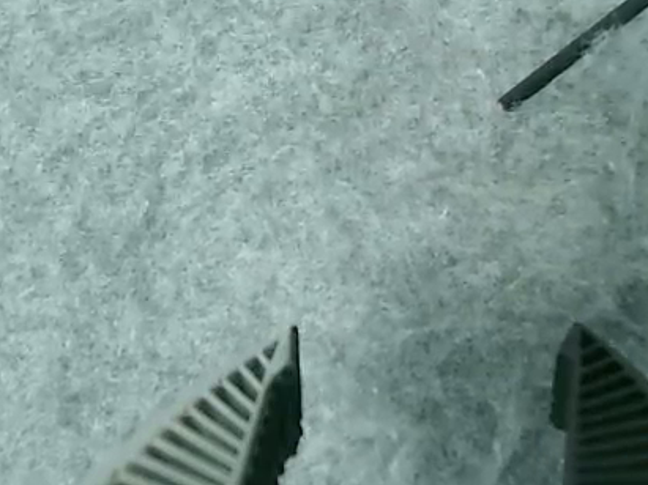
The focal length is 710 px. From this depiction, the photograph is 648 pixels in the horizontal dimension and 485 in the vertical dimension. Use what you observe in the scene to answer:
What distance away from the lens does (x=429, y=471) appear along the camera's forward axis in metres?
0.16

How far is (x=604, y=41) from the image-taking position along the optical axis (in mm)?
181

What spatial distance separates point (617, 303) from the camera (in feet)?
0.52

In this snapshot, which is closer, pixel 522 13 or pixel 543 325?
pixel 543 325

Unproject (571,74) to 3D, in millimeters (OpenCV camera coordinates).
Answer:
(64, -44, 181)

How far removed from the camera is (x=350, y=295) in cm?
17.9

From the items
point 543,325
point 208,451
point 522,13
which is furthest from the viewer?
point 522,13

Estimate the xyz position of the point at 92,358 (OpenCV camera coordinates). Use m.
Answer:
(-0.061, 0.031, 0.195)

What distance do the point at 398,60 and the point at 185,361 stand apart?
100mm

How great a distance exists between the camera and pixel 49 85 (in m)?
0.23

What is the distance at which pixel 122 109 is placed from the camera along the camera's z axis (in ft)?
0.72

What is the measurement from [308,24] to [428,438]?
0.405 feet

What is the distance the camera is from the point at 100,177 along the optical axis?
214mm

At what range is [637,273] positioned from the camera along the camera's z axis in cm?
16.0

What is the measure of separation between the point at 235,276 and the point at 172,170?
0.04 metres

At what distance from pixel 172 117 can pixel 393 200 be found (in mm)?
74

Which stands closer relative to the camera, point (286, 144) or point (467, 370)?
point (467, 370)

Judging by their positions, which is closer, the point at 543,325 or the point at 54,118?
the point at 543,325

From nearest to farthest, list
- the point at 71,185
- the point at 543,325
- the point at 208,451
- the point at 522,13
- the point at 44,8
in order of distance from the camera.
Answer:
1. the point at 208,451
2. the point at 543,325
3. the point at 522,13
4. the point at 71,185
5. the point at 44,8

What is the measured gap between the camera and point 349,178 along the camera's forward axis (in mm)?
190

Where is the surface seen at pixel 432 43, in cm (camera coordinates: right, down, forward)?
(3.0, -5.6, 19.7)

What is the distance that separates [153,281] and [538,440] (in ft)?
0.35

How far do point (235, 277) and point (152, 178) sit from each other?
0.139 feet
